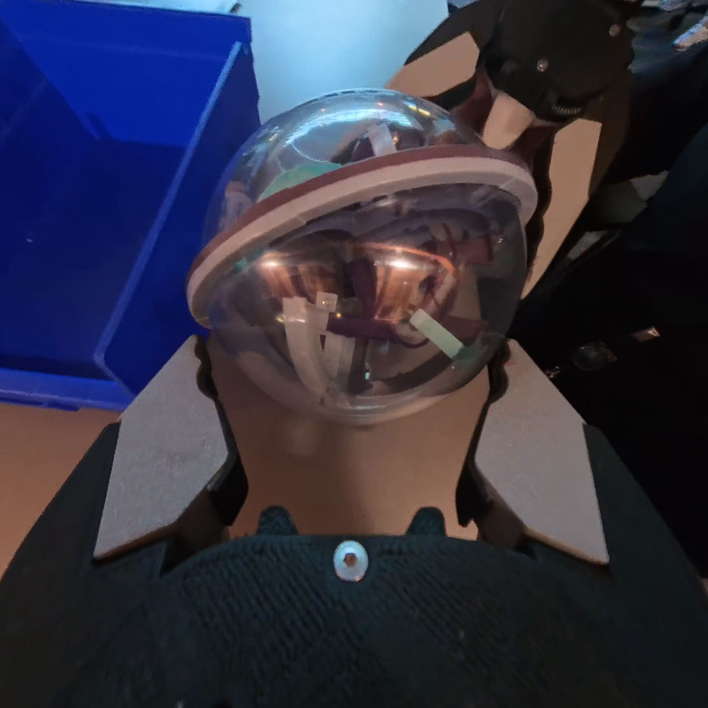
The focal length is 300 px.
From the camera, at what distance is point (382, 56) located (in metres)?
0.386

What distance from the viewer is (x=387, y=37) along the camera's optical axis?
40.2 centimetres

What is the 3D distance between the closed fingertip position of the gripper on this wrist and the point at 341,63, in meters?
0.420

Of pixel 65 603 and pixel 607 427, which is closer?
pixel 65 603

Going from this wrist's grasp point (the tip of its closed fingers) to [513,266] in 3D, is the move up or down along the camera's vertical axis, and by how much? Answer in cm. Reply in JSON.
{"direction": "up", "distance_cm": 1.7}

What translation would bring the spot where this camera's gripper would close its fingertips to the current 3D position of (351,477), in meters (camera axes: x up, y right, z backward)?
(-0.101, -0.002, -0.055)

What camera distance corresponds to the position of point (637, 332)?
0.244m

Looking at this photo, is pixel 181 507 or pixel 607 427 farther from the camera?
pixel 607 427

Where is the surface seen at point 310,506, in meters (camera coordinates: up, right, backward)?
(-0.103, -0.029, -0.200)

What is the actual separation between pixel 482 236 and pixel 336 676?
0.113 metres

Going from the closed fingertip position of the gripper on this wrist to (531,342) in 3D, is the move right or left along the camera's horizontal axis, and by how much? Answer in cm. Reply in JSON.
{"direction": "right", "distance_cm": 21.7}

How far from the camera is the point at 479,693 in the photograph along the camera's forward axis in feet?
0.124

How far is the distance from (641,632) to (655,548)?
1.7 cm

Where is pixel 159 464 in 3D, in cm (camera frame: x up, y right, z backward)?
(-2.6, -4.6, -7.0)

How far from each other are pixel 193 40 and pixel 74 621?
36.0cm

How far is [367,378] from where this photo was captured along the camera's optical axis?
4.31 inches

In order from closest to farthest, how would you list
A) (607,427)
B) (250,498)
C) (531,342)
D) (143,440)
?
(143,440)
(250,498)
(607,427)
(531,342)

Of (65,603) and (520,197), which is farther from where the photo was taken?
(520,197)

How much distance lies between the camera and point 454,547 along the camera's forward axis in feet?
0.169

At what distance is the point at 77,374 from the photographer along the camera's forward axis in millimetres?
227

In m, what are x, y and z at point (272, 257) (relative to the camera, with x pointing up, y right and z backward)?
(0.030, -0.025, -0.091)

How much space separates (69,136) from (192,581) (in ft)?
1.425

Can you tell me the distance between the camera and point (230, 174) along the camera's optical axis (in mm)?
115

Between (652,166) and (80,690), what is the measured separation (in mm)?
514

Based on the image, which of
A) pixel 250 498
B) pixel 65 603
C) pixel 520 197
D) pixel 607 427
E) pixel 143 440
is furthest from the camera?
pixel 607 427

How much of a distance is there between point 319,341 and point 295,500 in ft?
0.483

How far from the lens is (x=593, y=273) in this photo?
29.5 centimetres
